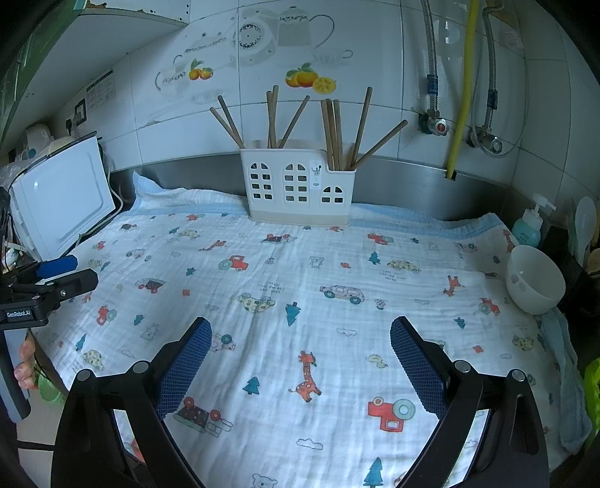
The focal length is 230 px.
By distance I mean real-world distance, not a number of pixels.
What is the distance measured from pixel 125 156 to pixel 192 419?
70.6 centimetres

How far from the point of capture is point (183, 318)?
0.825 ft

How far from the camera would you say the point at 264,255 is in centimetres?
34.7

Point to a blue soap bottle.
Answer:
(528, 225)

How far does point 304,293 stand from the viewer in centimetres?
28.4

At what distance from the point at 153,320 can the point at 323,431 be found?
23.6cm

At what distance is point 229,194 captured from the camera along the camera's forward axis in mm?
491

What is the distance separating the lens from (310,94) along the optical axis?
373 millimetres

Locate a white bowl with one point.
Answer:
(534, 279)

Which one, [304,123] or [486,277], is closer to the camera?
[486,277]

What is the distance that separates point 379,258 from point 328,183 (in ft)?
0.48

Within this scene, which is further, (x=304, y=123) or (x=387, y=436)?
(x=304, y=123)

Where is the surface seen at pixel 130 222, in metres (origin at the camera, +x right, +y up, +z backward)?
(-0.416, 0.081, -0.458)

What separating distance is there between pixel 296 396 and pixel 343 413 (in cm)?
4.5

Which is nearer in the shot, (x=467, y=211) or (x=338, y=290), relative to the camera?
(x=338, y=290)

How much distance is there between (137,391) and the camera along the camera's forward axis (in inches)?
1.91

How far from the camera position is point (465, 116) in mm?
304

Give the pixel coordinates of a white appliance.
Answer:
(63, 210)

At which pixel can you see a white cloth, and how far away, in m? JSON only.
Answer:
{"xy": [300, 300], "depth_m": 0.275}

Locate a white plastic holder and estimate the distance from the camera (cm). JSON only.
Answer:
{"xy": [296, 179], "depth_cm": 36.5}

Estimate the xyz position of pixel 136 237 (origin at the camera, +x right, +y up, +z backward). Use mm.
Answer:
(-346, 39, -405)

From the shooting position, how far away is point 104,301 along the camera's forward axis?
26.1 centimetres
